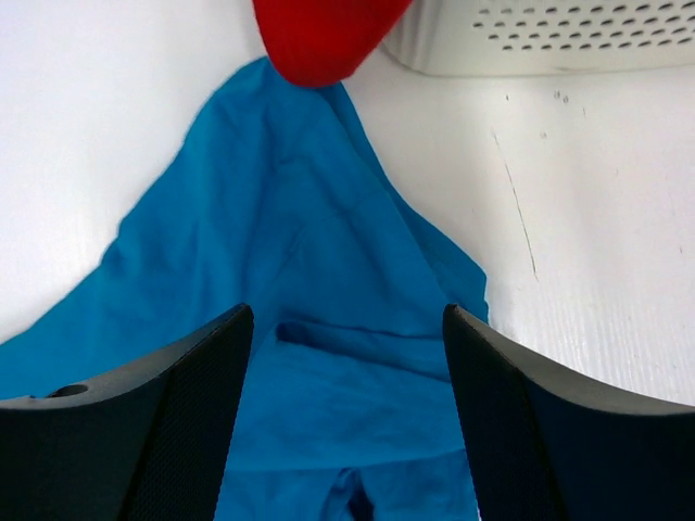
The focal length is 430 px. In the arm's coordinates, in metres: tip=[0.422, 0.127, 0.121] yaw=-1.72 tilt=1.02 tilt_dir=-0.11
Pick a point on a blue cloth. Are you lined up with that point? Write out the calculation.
Blue cloth: at (276, 214)
Going straight down, the gripper lands at: (362, 314)
Error right in the picture ≈ -0.048 m
Error up in the picture ≈ 0.057 m
Picture right, in the arm's axes = (cos(yaw), sin(yaw)) = (cos(-1.72), sin(-1.72)) = (-0.149, -0.989)
Picture up, in the arm's axes = (-sin(yaw), cos(yaw)) = (0.989, -0.149)
Move = error right · picture right + error up · picture up = -0.048 · (-0.149, -0.989) + 0.057 · (0.989, -0.149) = (0.064, 0.039) m
Target = tip + move = (0.422, 0.127) + (0.064, 0.039) = (0.486, 0.166) m
Distance to move = √(0.064² + 0.039²) = 0.075 m
Lined up (within 0.02 m)? 0.075 ≥ 0.02, so no
